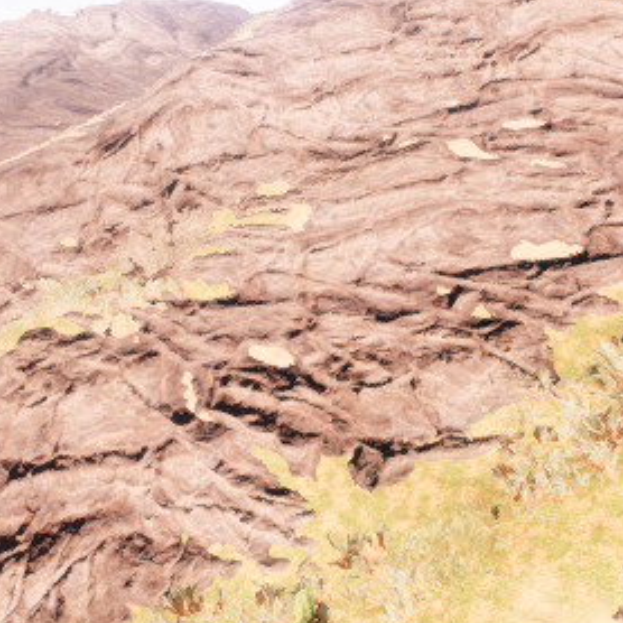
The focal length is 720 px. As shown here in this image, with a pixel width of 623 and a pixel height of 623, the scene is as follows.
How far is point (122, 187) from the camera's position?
10.3 meters

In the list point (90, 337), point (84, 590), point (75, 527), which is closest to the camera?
point (84, 590)

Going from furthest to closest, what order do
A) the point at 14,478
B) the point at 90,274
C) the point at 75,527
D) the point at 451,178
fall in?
the point at 90,274 → the point at 451,178 → the point at 14,478 → the point at 75,527

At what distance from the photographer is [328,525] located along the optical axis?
16.7ft

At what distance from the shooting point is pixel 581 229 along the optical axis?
21.9 feet

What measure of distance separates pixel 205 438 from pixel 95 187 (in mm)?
5994

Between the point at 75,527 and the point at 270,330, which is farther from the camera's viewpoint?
the point at 270,330

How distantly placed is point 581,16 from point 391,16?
2814mm

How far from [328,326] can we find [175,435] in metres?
1.65

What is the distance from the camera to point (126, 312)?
7.27 m

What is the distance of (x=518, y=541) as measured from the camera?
4143 millimetres

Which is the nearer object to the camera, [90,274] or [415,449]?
[415,449]

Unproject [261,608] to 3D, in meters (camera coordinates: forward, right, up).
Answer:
(4.46, -0.33, -1.71)

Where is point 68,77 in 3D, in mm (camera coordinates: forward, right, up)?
(30743, -11163, 10760)

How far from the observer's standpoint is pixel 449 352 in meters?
5.98

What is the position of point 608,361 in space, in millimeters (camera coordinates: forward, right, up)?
(5092, 1939, -292)

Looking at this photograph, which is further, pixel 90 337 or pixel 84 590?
pixel 90 337

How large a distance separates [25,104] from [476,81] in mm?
23625

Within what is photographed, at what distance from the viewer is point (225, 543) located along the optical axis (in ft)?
16.9

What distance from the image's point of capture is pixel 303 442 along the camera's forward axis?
18.5 feet

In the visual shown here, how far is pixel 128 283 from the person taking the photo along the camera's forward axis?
7400mm

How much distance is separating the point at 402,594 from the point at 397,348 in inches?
95.7

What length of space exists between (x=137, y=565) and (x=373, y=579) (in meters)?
1.74
